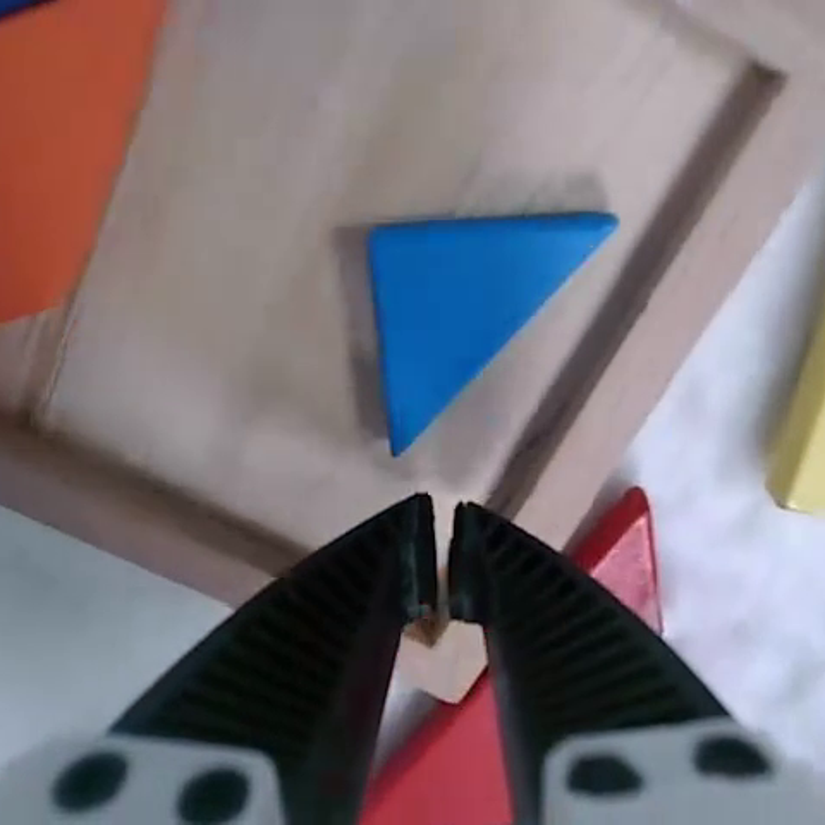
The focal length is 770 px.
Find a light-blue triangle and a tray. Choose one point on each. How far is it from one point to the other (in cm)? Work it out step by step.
Light-blue triangle: pixel (458, 301), depth ≈ 11.4 cm
Tray: pixel (714, 222), depth ≈ 11.0 cm
Difference in the image plane ≈ 3.8 cm
Depth difference = 11.4 − 11.0 = 0.4 cm
Straight-line distance = √(difference in the image plane² + depth difference²) = √(3.8² + 0.4²) = 3.8 cm
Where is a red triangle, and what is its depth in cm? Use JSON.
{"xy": [452, 767], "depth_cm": 15.0}
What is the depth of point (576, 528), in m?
0.135
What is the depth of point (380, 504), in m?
0.135
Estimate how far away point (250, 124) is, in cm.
11.1
